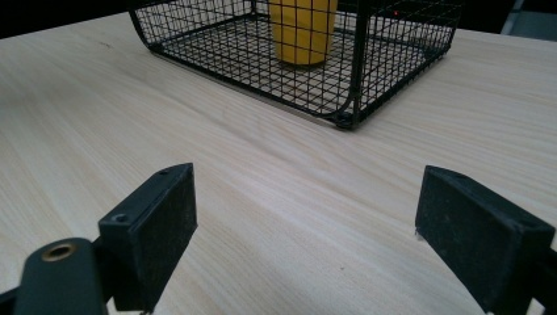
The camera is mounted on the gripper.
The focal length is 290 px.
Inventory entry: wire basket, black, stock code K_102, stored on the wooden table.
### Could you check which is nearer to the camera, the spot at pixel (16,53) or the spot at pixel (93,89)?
the spot at pixel (93,89)

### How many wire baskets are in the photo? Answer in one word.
One

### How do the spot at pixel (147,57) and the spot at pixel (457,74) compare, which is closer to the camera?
the spot at pixel (457,74)

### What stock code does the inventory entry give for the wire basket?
Stock code K_102

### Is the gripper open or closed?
The gripper is open.

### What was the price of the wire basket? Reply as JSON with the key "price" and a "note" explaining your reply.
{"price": null, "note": "The photo can't show what the basket cost, so I can't tell."}

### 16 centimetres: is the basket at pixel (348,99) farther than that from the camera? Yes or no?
yes

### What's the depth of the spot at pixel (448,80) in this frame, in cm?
about 28.0 centimetres

